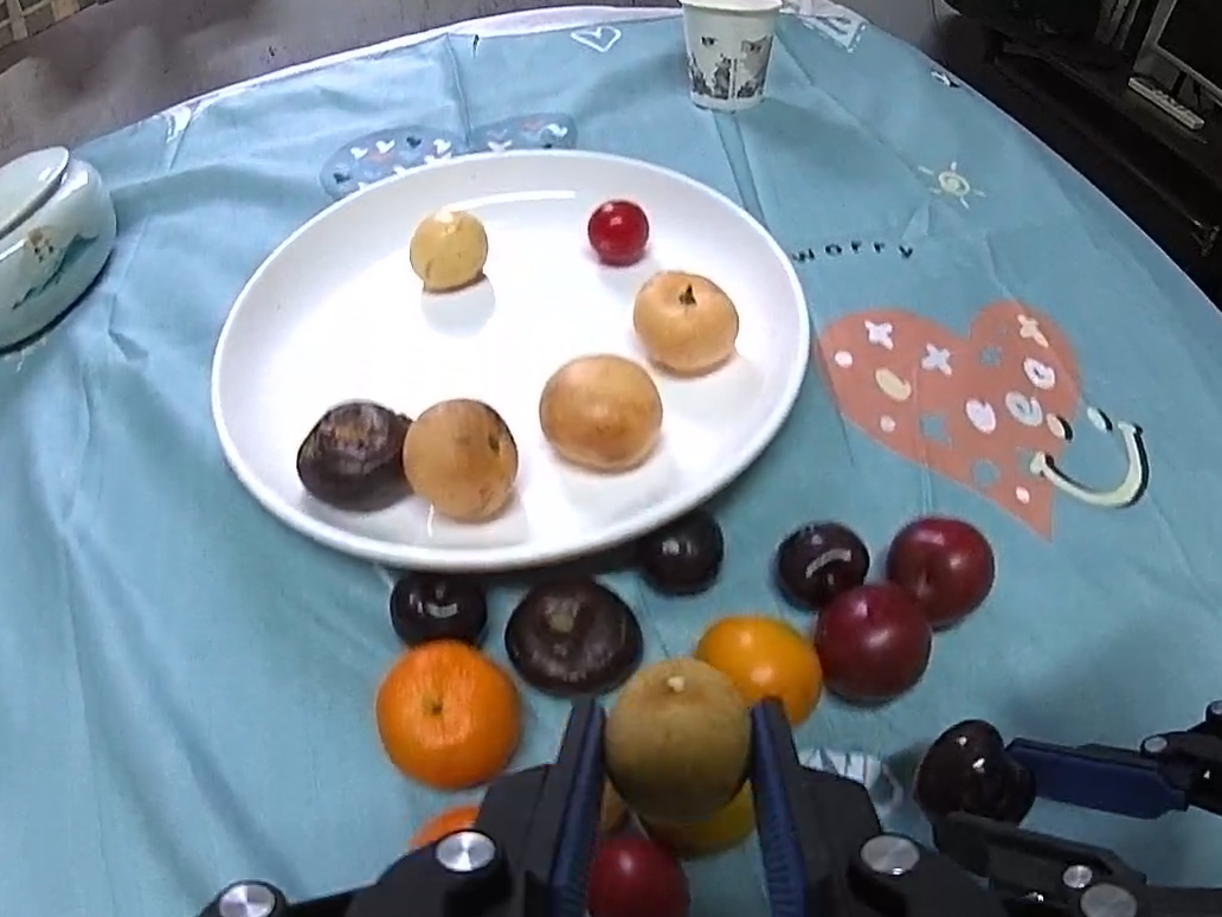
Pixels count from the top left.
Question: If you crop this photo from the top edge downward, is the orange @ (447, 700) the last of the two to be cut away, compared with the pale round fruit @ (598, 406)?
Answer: Yes

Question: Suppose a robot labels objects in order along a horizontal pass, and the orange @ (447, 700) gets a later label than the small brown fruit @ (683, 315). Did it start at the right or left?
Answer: Right

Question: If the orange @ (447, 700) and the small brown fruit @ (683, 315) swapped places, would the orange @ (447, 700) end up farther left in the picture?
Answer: No

